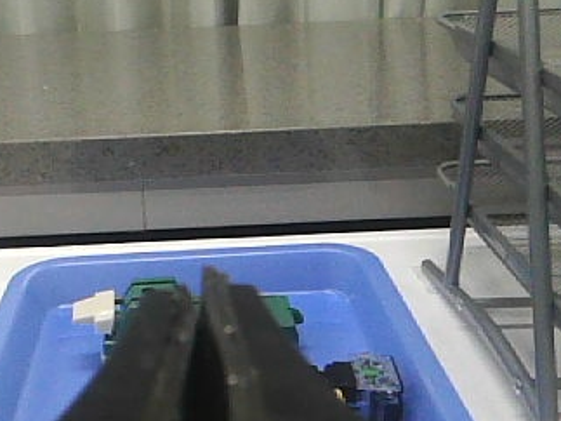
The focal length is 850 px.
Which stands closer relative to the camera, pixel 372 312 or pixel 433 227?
pixel 372 312

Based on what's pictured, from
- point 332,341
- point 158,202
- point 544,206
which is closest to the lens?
point 544,206

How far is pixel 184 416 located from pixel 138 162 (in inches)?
24.67

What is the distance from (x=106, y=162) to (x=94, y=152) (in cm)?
1.4

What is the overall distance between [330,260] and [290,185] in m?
0.119

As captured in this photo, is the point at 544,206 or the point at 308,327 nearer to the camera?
the point at 544,206

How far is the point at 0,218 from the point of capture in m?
0.719

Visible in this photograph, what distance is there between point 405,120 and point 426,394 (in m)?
0.312

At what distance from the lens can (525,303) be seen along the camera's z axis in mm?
593

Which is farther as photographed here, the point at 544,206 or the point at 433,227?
the point at 433,227

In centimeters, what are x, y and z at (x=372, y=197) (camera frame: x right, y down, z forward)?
(7.9, -1.2, 74.8)

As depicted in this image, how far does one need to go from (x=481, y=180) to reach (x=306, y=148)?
0.153 metres

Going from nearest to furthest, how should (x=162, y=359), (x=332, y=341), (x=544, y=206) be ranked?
(x=162, y=359) < (x=544, y=206) < (x=332, y=341)

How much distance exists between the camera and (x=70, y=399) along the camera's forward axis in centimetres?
50.3

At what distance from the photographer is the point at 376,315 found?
22.26 inches

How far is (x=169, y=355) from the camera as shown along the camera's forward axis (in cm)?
9.7

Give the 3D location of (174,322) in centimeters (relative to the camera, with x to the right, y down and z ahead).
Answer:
(-1.3, 1.4, 10.7)

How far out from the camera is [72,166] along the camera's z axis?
2.307 ft

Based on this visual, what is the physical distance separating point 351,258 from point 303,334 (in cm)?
7.5

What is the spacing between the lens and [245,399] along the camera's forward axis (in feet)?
0.281

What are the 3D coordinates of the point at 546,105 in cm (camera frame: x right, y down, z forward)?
(13.7, -5.5, 45.6)

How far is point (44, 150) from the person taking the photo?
69.4cm

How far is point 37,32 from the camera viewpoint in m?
1.200
